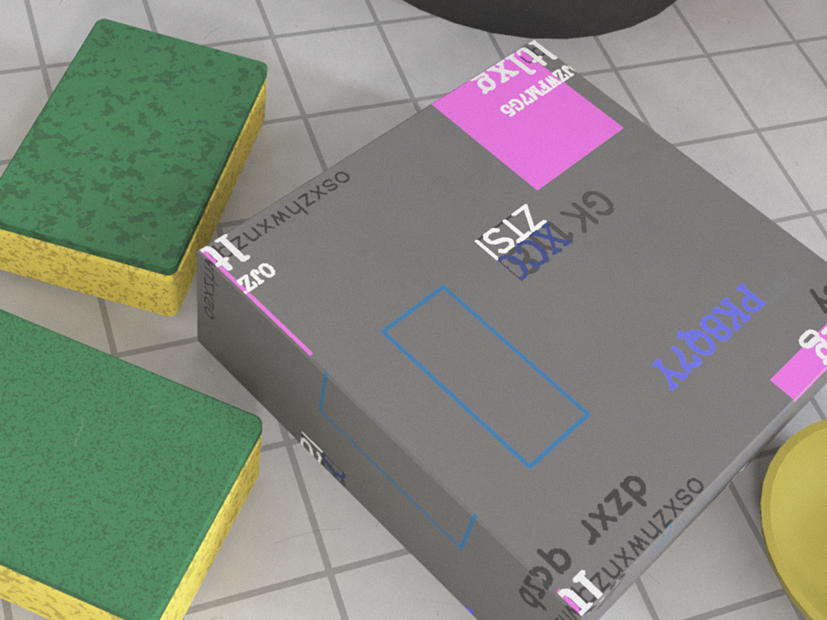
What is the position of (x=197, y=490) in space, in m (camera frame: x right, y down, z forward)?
(-0.062, 0.052, 0.343)

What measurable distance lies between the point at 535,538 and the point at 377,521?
7.0cm

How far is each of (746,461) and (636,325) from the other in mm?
61

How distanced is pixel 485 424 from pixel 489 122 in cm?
12.3

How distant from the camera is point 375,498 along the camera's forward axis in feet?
1.230

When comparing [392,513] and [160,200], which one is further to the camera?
[160,200]

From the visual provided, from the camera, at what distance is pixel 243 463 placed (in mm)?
352

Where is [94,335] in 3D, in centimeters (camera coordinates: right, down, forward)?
(-10.9, 0.9, 40.9)

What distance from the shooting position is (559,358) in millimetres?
367

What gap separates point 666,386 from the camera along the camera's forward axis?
14.43 inches

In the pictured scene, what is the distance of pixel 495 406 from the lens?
1.161 feet

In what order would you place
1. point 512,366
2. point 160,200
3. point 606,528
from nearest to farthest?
1. point 606,528
2. point 512,366
3. point 160,200

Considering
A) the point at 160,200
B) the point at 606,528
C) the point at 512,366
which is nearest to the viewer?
the point at 606,528

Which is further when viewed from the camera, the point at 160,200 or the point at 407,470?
the point at 160,200

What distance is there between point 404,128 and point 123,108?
0.103 metres

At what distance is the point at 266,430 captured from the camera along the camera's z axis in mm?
397

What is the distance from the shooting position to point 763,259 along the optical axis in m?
0.402

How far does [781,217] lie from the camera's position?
48.7 centimetres

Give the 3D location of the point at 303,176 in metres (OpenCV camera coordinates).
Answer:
(-0.043, -0.052, 0.463)

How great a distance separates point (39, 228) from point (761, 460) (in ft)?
0.848

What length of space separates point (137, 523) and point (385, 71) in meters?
0.242

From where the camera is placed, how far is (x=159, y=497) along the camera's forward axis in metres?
0.340
